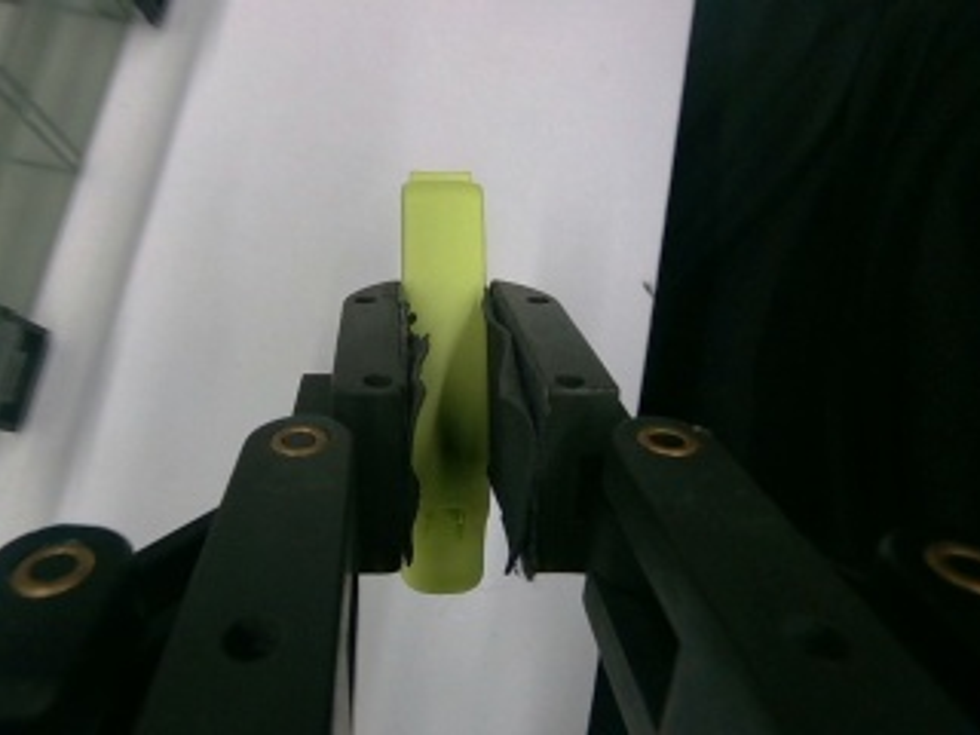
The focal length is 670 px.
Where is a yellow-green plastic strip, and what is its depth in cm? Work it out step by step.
Position in the image: (442, 249)
Edge pixels: (443, 175), (448, 592)
Size in the image = sqrt((448 - 443)^2 + (592 - 175)^2) = 417 px
True size: about 6.1 cm
Distance from the camera = focal length * true size / size in the image = 670 * 6.1 / 417 = 9.8 cm
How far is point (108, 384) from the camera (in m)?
0.17
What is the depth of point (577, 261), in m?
0.17
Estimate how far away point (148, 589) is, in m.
0.07
